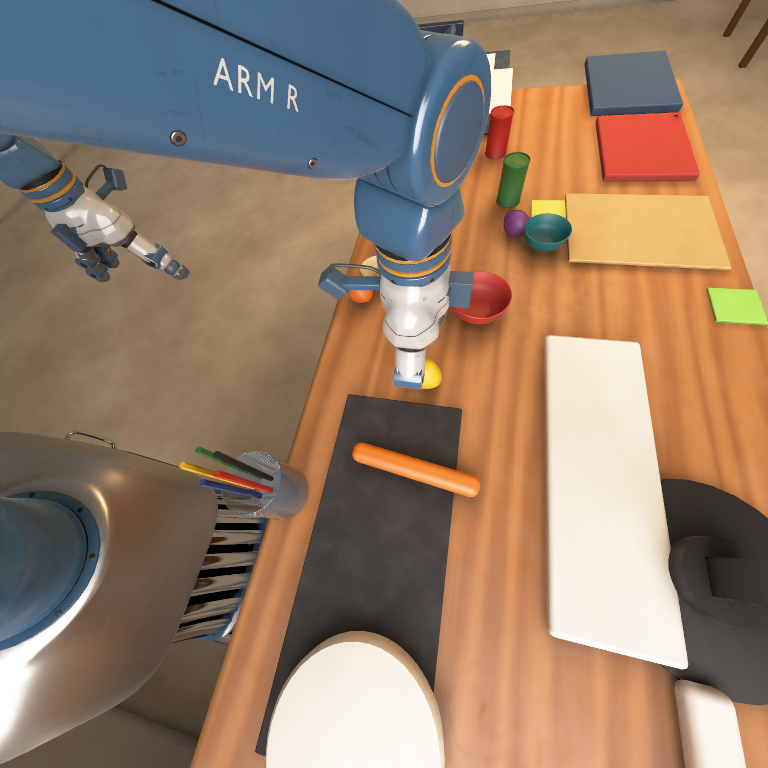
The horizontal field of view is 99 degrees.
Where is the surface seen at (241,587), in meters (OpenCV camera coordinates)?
(-0.331, 0.473, 0.757)

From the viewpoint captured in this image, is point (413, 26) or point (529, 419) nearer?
point (413, 26)

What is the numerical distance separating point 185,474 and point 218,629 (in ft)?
1.377

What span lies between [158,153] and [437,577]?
1.794 ft

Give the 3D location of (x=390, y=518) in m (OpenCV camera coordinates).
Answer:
(0.011, 0.218, 0.528)

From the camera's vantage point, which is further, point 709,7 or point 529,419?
point 709,7

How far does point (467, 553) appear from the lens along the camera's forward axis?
1.638 ft

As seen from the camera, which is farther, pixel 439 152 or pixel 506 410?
pixel 506 410

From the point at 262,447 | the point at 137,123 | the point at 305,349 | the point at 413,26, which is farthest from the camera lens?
the point at 305,349

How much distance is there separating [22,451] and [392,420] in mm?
532

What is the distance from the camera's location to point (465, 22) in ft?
9.749

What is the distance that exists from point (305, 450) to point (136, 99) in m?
0.571

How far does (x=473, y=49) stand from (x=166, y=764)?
1562mm

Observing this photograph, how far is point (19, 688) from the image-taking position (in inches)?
13.31

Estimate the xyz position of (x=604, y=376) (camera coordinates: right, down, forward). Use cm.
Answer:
(38.5, -1.3, 56.9)

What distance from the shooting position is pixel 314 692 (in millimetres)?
414

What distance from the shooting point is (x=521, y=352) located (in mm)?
635

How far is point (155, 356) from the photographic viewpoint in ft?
5.663

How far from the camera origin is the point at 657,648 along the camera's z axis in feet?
1.338

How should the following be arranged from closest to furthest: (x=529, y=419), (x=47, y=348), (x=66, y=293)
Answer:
(x=529, y=419), (x=47, y=348), (x=66, y=293)

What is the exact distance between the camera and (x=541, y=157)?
880 millimetres

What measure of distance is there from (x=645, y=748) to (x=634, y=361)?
52.5 centimetres

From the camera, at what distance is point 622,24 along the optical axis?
8.476ft
